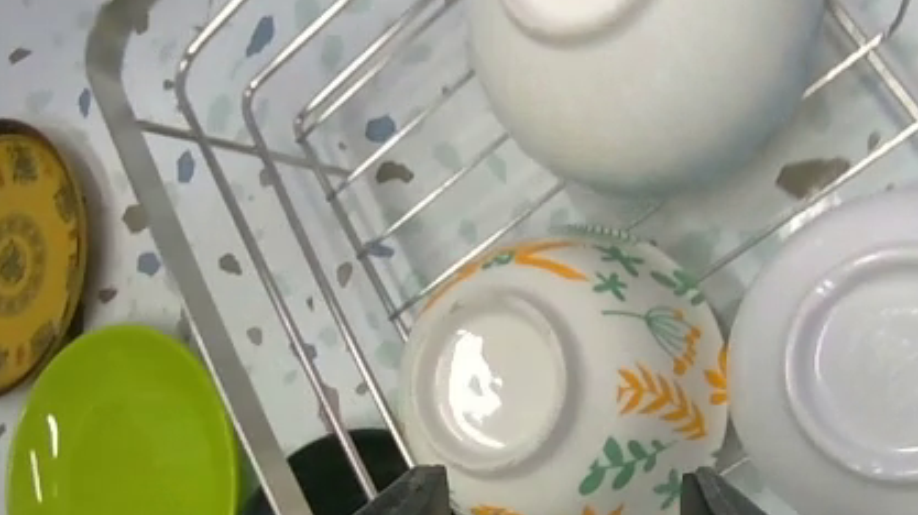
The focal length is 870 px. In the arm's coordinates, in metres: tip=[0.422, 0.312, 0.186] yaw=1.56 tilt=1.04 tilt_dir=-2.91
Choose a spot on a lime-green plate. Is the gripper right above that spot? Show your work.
Lime-green plate: at (122, 469)
Where the gripper would land: (748, 484)
Offset right in the picture ≈ -0.303 m
Offset up in the picture ≈ 0.005 m
Picture right, in the arm's axes = (cos(yaw), sin(yaw)) = (cos(1.56), sin(1.56)) = (0.011, 1.000)
Picture up, in the arm's axes = (-sin(yaw), cos(yaw)) = (-1.000, 0.011)
Move = offset right · picture right + offset up · picture up = -0.303 · (0.011, 1.000) + 0.005 · (-1.000, 0.011) = (-0.008, -0.303) m
New position = tip + move = (0.422, 0.312) + (-0.008, -0.303) = (0.414, 0.009) m
Length of the move = √((-0.008)² + (-0.303)²) = 0.303 m
Lined up (within 0.02 m)? 0.303 ≥ 0.02, so no
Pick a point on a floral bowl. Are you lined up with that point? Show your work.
Floral bowl: at (562, 381)
Where the gripper would land: (748, 484)
Offset right in the picture ≈ -0.037 m
Offset up in the picture ≈ 0.029 m
Picture right, in the arm's axes = (cos(yaw), sin(yaw)) = (cos(1.56), sin(1.56)) = (0.011, 1.000)
Picture up, in the arm's axes = (-sin(yaw), cos(yaw)) = (-1.000, 0.011)
Move = offset right · picture right + offset up · picture up = -0.037 · (0.011, 1.000) + 0.029 · (-1.000, 0.011) = (-0.029, -0.037) m
New position = tip + move = (0.422, 0.312) + (-0.029, -0.037) = (0.393, 0.275) m
Length of the move = √((-0.029)² + (-0.037)²) = 0.047 m
Lined up (within 0.02 m)? 0.047 ≥ 0.02, so no
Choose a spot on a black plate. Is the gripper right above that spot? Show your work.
Black plate: at (322, 469)
Where the gripper would land: (748, 484)
Offset right in the picture ≈ -0.173 m
Offset up in the picture ≈ 0.005 m
Picture right, in the arm's axes = (cos(yaw), sin(yaw)) = (cos(1.56), sin(1.56)) = (0.011, 1.000)
Picture up, in the arm's axes = (-sin(yaw), cos(yaw)) = (-1.000, 0.011)
Move = offset right · picture right + offset up · picture up = -0.173 · (0.011, 1.000) + 0.005 · (-1.000, 0.011) = (-0.007, -0.173) m
New position = tip + move = (0.422, 0.312) + (-0.007, -0.173) = (0.415, 0.139) m
Length of the move = √((-0.007)² + (-0.173)²) = 0.173 m
Lined up (within 0.02 m)? 0.173 ≥ 0.02, so no
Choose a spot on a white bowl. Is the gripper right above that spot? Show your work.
White bowl: at (646, 1)
Where the gripper would land: (748, 484)
Offset right in the picture ≈ -0.008 m
Offset up in the picture ≈ 0.134 m
Picture right, in the arm's axes = (cos(yaw), sin(yaw)) = (cos(1.56), sin(1.56)) = (0.011, 1.000)
Picture up, in the arm's axes = (-sin(yaw), cos(yaw)) = (-1.000, 0.011)
Move = offset right · picture right + offset up · picture up = -0.008 · (0.011, 1.000) + 0.134 · (-1.000, 0.011) = (-0.134, -0.007) m
New position = tip + move = (0.422, 0.312) + (-0.134, -0.007) = (0.288, 0.305) m
Length of the move = √((-0.134)² + (-0.007)²) = 0.134 m
Lined up (within 0.02 m)? 0.134 ≥ 0.02, so no
